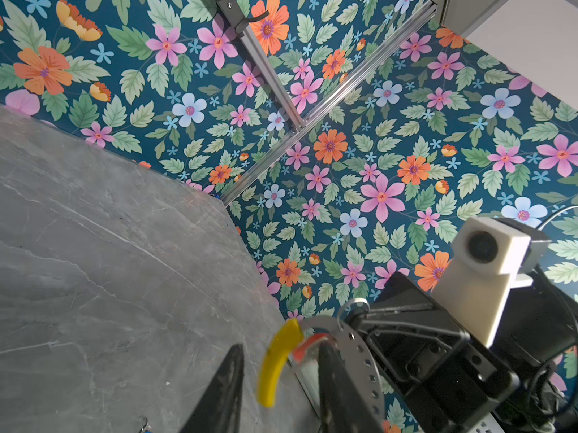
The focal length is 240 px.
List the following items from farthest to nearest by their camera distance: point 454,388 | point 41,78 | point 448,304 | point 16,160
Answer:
point 41,78 > point 16,160 > point 448,304 > point 454,388

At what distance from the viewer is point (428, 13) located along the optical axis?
2.665 feet

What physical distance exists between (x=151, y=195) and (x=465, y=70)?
0.95 m

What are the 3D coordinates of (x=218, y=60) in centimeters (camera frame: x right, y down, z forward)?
(-16.9, -34.7, 57.8)

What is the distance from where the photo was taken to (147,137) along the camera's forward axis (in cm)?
60.7

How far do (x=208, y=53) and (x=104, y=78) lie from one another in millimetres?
219

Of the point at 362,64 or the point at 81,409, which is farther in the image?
the point at 362,64

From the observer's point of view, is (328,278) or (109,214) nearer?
(109,214)

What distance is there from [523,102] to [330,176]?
54.8cm

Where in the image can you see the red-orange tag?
(302, 346)

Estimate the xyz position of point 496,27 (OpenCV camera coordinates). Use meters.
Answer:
(0.622, -0.530, 0.749)

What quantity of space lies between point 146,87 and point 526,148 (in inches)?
37.48

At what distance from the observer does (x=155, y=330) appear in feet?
1.21

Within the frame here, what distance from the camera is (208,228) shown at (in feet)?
2.30

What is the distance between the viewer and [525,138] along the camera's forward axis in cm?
66.2

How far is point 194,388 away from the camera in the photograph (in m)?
0.36

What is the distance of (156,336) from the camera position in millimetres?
365

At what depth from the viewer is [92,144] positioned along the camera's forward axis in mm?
516
